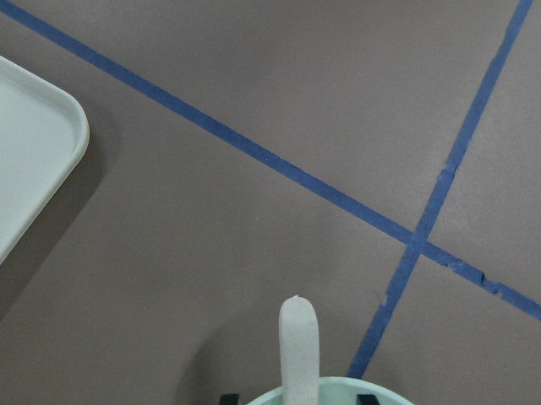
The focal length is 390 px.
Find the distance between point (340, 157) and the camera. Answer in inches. Around 11in.
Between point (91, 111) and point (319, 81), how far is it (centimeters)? roughly 16cm
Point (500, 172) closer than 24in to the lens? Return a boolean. True
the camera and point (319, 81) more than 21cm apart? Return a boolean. True
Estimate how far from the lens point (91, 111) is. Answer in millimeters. That's 263mm.
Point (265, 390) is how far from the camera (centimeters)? Roughly 22cm.
